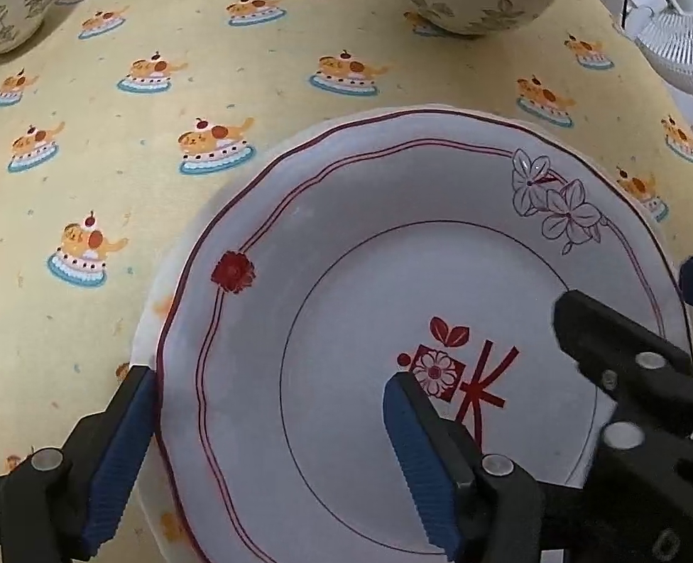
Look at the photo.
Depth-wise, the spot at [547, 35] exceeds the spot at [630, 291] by 4.3 inches.
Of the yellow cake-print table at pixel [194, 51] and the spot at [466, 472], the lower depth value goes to the spot at [466, 472].
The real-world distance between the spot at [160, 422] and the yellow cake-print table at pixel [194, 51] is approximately 8.5 inches.
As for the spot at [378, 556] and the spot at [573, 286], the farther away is the spot at [573, 286].
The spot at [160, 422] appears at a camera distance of 4.2 inches.
